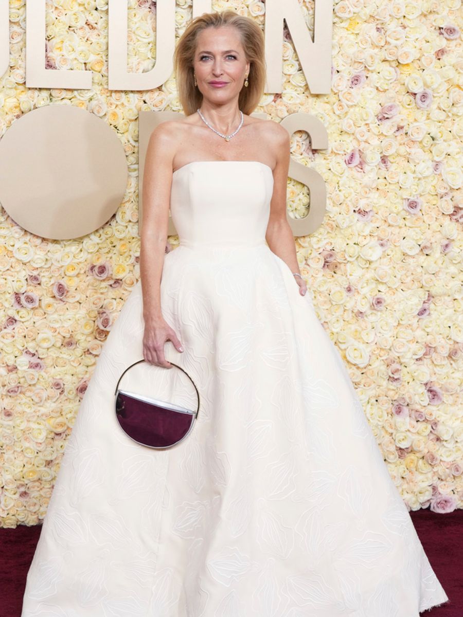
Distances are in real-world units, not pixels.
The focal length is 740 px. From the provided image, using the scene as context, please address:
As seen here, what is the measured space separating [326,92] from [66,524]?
2058 mm

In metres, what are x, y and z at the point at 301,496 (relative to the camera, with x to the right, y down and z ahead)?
(0.21, 0.56, 2.20)

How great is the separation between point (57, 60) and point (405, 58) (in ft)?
4.91

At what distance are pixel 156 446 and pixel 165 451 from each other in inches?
1.6

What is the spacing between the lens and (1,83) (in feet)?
9.96

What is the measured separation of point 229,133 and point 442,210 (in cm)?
132

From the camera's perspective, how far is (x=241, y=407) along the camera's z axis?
7.14 feet

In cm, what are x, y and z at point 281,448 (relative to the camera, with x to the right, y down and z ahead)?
(15, 42, 221)

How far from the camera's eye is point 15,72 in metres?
3.03

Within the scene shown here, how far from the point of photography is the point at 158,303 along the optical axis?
2287mm

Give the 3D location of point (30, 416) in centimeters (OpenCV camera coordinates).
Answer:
(-87, 47, 320)

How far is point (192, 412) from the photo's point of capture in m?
2.24

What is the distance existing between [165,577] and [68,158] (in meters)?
1.74

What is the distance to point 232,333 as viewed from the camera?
2221mm

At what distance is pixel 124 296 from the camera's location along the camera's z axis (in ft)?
10.5

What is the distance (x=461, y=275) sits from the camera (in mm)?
3412

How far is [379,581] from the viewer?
2.20m

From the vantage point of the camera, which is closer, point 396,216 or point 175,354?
point 175,354

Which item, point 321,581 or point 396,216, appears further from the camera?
point 396,216

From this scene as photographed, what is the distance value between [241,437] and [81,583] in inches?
26.1

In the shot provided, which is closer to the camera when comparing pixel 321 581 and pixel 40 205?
pixel 321 581
